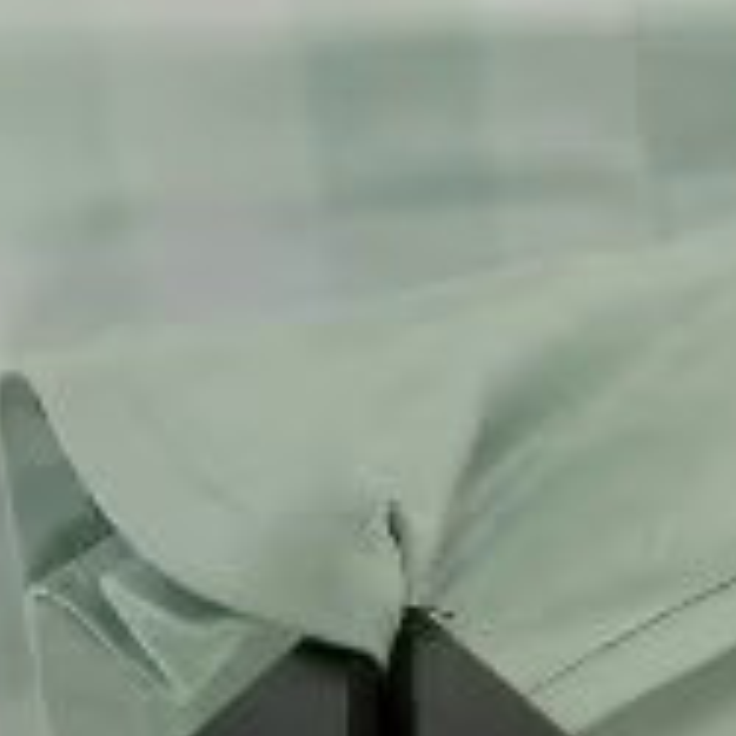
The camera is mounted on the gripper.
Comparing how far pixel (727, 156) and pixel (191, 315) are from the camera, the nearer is pixel (191, 315).
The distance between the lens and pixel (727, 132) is 13 in.
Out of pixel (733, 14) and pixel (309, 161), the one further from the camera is pixel (733, 14).
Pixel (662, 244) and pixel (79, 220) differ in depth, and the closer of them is pixel (79, 220).
